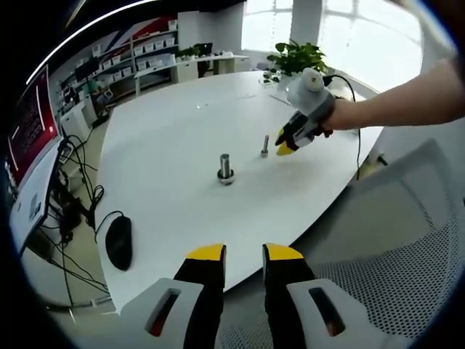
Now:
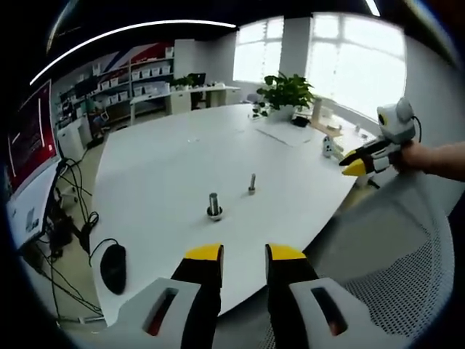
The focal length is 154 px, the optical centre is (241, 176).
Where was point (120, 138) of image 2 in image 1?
[125, 111]
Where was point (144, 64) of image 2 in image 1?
[147, 39]
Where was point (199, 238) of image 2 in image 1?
[209, 204]
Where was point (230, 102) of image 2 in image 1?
[239, 70]
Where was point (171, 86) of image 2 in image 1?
[177, 57]
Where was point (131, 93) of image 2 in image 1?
[135, 68]
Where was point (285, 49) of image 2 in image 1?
[296, 19]
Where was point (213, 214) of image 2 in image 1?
[224, 177]
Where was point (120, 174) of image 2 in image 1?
[126, 145]
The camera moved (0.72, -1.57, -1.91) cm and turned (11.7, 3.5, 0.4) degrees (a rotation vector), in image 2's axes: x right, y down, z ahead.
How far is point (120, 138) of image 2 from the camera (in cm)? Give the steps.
In image 1: (125, 111)
Lens distortion: too large to triangulate
Depth by eye ≈ 69.6 cm
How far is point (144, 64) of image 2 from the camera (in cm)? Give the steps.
In image 1: (147, 39)
Lens distortion: too large to triangulate
Depth by eye ≈ 325.7 cm
